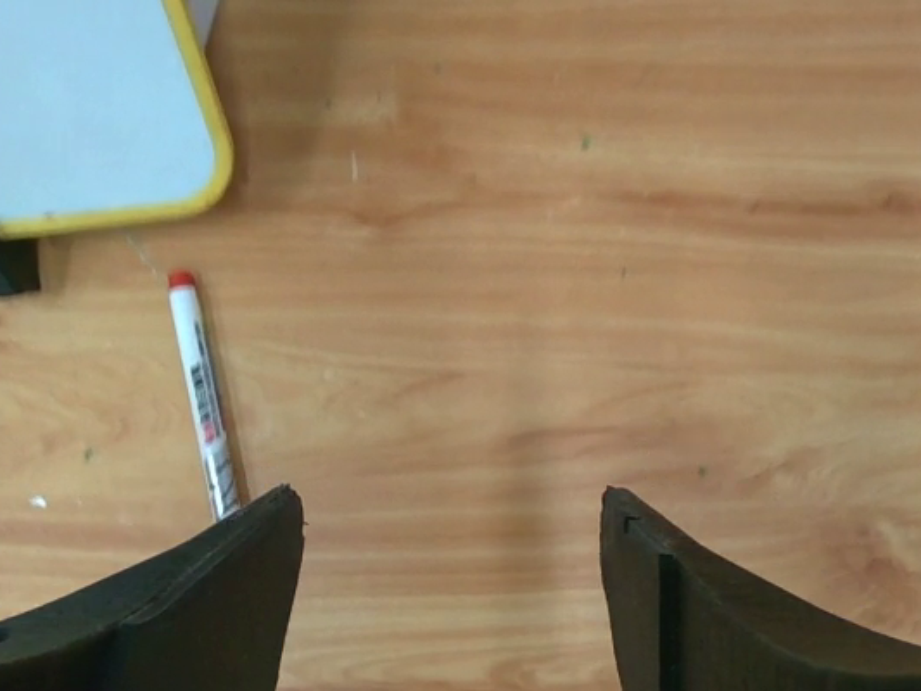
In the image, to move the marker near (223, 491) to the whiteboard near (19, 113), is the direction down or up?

Up.

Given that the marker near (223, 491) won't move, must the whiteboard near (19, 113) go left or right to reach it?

Right.

